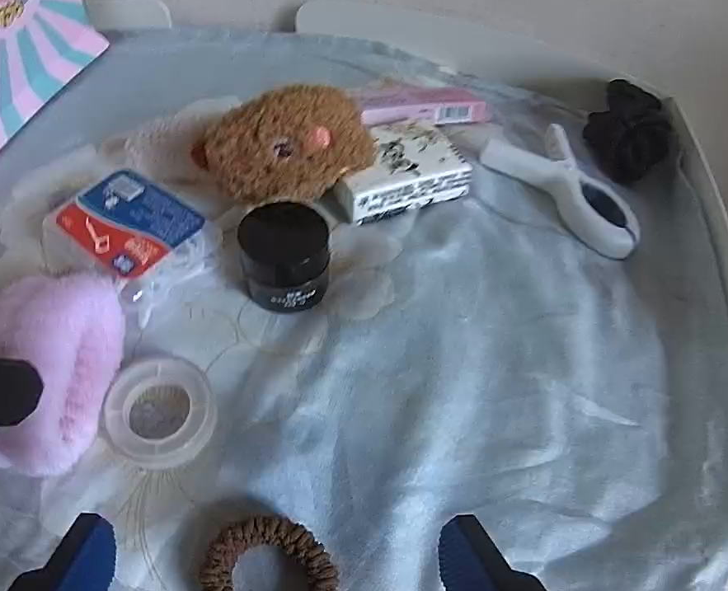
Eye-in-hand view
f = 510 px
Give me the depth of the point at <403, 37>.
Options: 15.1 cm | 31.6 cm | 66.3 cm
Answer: 31.6 cm
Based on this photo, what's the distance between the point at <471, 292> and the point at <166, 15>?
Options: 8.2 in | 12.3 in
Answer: 12.3 in
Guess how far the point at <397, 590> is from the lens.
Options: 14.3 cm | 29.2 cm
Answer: 14.3 cm
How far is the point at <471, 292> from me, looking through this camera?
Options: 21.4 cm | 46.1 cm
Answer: 21.4 cm
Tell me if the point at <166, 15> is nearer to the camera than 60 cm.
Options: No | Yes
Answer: Yes
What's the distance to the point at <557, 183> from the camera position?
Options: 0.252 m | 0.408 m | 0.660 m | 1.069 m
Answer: 0.252 m
